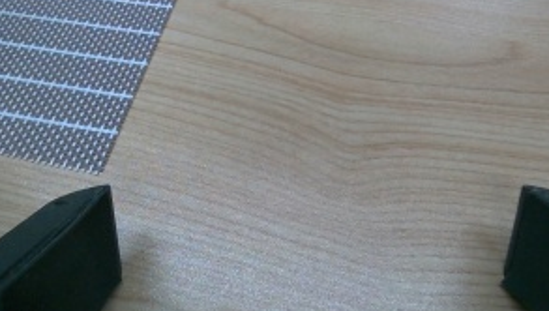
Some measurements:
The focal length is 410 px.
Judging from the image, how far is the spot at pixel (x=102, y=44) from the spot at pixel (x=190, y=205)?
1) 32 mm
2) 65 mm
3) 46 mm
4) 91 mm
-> 2
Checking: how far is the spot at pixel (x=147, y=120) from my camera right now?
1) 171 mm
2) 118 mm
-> 2
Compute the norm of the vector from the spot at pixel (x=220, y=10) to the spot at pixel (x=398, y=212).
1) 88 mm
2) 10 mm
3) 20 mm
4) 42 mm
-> 1
